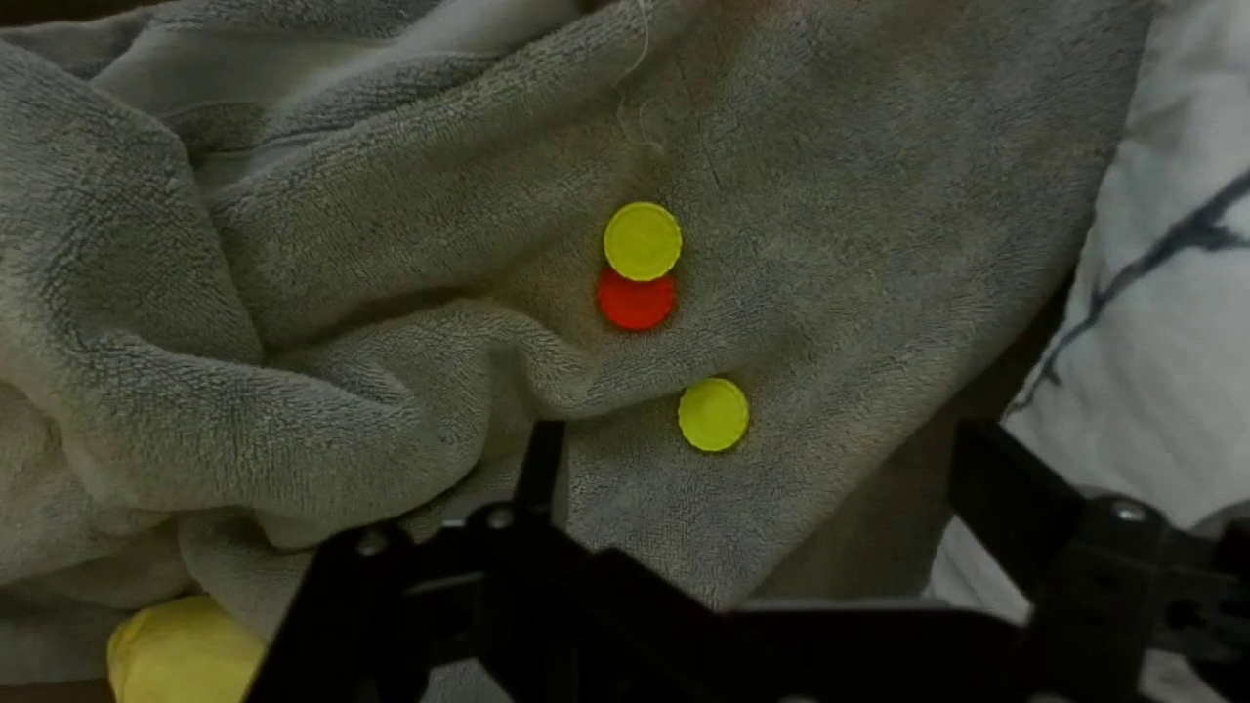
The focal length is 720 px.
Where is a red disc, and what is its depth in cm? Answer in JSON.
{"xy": [635, 304], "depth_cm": 29.8}
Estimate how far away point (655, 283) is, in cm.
29.5
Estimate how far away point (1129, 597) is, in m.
0.09
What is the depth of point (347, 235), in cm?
25.8
